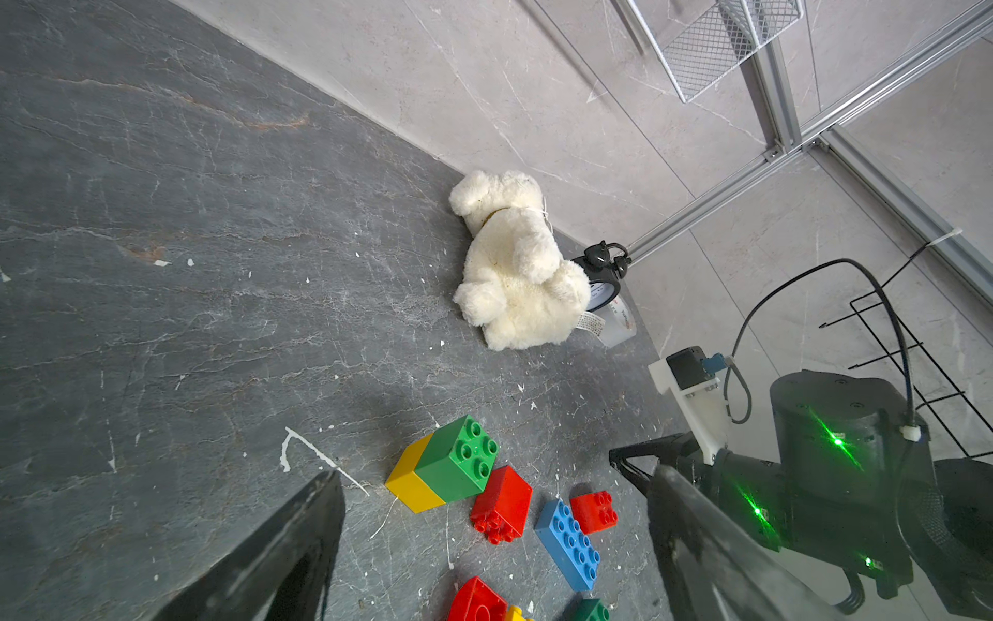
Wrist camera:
In a re-render with exponential distance fog, which would show weaker contrast, the green brick at (453, 469) or the plush toy? The plush toy.
Considering only the plush toy and the yellow brick at (405, 484), is the yellow brick at (405, 484) in the background or the foreground? The foreground.
